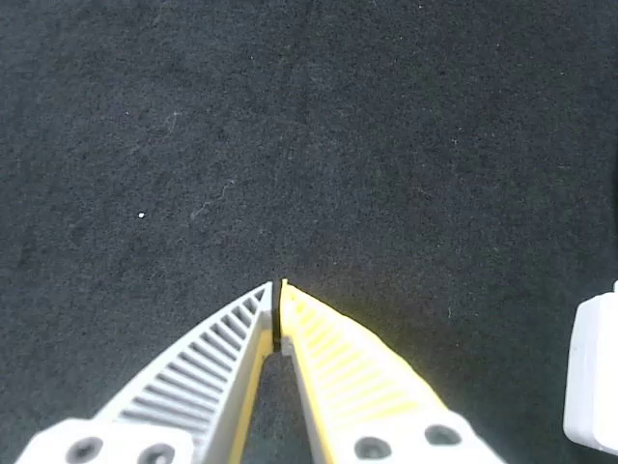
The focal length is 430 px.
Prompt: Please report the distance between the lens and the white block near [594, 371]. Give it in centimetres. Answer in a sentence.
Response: In camera coordinates, the white block near [594, 371] has a depth of 13.9 cm.

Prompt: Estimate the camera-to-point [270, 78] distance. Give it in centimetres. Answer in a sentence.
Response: The camera sees point [270, 78] at a depth of 19.6 cm.

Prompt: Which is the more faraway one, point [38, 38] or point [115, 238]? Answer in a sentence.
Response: Depth comparison of point [38, 38] and point [115, 238]: the farther is point [38, 38].

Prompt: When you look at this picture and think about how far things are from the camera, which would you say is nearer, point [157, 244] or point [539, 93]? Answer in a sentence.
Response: Of point [539, 93] and point [157, 244], the one nearer the lens is point [157, 244].

